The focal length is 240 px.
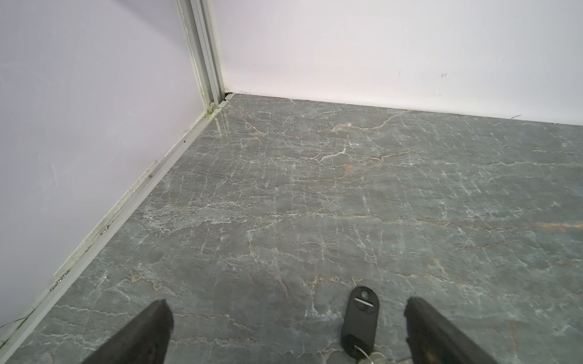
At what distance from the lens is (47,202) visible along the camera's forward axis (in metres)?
0.224

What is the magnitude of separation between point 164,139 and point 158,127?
2.0cm

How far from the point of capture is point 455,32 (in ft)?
1.122

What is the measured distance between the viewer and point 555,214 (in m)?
0.246

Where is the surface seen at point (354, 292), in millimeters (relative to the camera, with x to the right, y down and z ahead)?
(50, 83, 193)

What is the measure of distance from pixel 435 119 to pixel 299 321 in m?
0.337

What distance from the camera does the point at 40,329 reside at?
0.178m

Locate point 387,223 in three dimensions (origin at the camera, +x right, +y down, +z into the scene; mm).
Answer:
(94, 39, 240)

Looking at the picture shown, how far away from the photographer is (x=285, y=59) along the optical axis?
1.352ft

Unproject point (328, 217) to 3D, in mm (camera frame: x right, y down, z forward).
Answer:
(38, 34, 246)

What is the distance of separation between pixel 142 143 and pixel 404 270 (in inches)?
13.82

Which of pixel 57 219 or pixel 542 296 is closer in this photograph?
pixel 542 296

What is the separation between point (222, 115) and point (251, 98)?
0.224 ft

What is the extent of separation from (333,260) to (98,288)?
8.06 inches

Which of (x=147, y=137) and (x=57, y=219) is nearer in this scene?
(x=57, y=219)

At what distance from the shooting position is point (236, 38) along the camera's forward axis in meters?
0.408

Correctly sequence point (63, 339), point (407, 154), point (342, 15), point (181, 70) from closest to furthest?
point (63, 339)
point (407, 154)
point (342, 15)
point (181, 70)

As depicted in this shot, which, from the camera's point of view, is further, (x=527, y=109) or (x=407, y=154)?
(x=527, y=109)

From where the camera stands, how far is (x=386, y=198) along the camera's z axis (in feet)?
0.862

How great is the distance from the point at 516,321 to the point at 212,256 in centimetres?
24.1

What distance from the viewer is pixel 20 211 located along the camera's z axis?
20.6 centimetres

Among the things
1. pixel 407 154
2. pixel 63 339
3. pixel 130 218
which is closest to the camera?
pixel 63 339

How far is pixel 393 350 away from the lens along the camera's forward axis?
168mm
